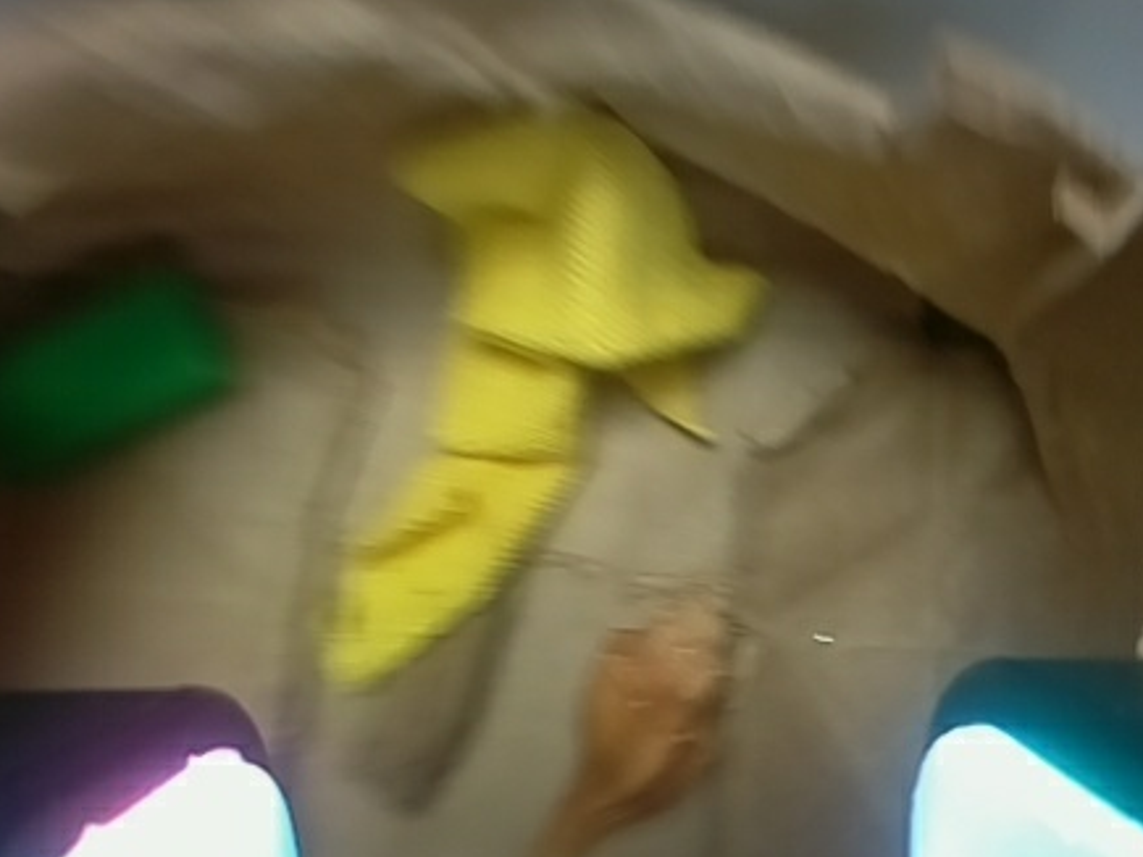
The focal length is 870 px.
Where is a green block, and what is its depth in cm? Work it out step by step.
Pixel: (98, 364)
Opposite edges: (64, 312), (128, 441)
Apparent size = √((128 - 64)² + (441 - 312)²) = 144 px
Real size ≈ 3.4 cm
Distance = focal length · real size / apparent size = 870 · 3.4 / 144 = 20.5 cm
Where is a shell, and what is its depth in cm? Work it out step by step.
Pixel: (645, 716)
Opposite edges: (578, 734), (696, 777)
Apparent size = √((696 - 578)² + (777 - 734)²) = 126 px
Real size ≈ 2.7 cm
Distance = focal length · real size / apparent size = 870 · 2.7 / 126 = 18.6 cm
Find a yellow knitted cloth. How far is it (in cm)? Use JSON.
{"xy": [539, 327], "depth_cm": 18.3}
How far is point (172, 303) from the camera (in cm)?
20.4
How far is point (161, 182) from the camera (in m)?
0.194
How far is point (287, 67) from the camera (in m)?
0.135
